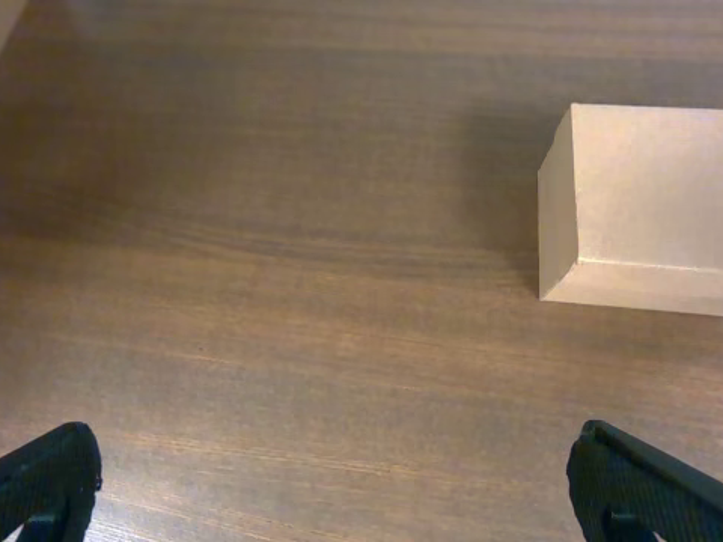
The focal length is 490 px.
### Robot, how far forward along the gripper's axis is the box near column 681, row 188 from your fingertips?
10.6 in ahead.

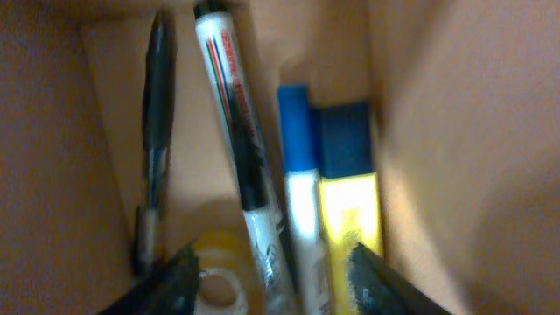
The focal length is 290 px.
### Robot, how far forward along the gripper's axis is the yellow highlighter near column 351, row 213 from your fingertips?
1.4 in ahead.

